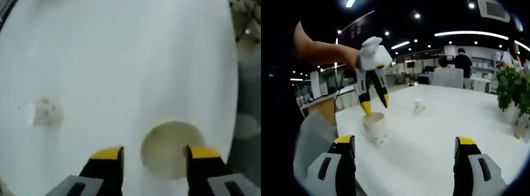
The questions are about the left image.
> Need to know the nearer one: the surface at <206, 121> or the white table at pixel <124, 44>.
The surface at <206, 121>.
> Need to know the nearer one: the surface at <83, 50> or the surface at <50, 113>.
The surface at <50, 113>.
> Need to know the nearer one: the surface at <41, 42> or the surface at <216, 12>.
The surface at <216, 12>.
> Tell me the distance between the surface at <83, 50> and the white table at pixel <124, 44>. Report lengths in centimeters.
9.9 cm.
